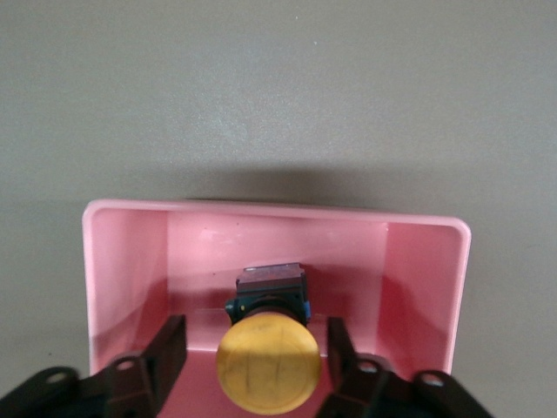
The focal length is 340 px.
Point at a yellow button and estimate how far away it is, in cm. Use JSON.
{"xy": [267, 354], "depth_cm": 12.2}
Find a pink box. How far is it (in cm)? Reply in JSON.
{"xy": [385, 272], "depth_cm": 19.8}
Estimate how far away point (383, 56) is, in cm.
18.6
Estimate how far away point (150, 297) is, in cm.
17.6
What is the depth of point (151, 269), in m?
0.18
